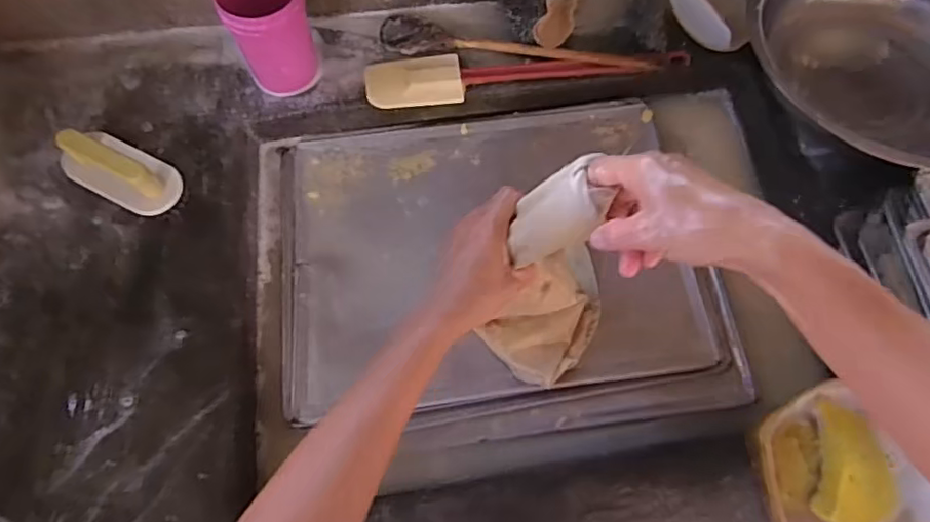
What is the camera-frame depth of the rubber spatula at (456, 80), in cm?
75.7
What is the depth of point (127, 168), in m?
0.622
